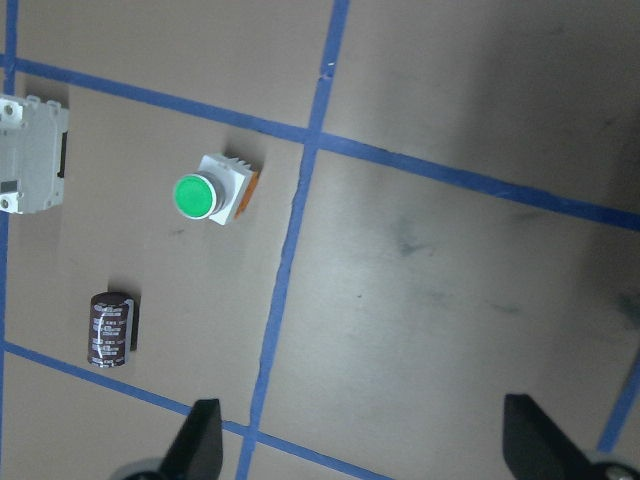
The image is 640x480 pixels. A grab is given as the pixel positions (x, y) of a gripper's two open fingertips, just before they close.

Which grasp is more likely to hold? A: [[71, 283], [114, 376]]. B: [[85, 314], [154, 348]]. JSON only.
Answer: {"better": "B", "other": "slips"}

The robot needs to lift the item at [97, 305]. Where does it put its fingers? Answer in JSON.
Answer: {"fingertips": [[100, 275], [135, 372]]}

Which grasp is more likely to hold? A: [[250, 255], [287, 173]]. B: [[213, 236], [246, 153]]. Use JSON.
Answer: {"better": "B", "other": "misses"}

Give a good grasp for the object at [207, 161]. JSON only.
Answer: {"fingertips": [[183, 172], [253, 207]]}

